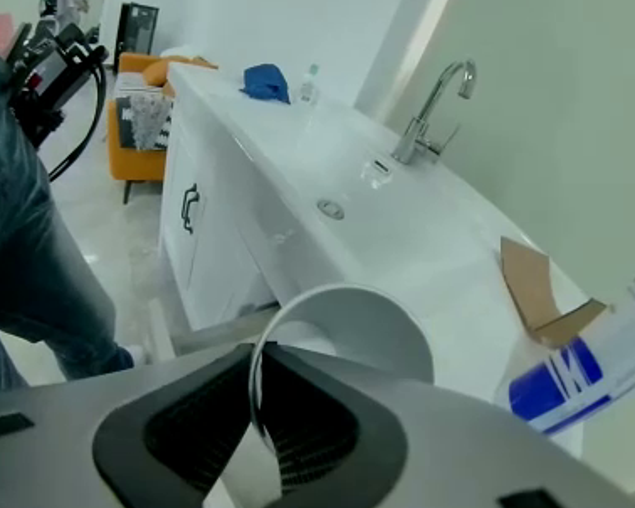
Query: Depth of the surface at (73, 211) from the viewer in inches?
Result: Roughly 33.9 inches
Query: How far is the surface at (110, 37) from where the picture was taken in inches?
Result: Roughly 76.9 inches
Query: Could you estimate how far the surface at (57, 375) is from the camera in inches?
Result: Roughly 19.5 inches
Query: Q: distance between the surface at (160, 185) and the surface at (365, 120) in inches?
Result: Roughly 47.6 inches
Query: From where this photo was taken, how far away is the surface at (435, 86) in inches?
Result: Roughly 18.5 inches
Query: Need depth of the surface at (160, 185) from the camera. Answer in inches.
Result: Roughly 49.0 inches
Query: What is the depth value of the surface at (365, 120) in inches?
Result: Roughly 27.0 inches
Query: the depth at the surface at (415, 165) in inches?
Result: Roughly 23.2 inches
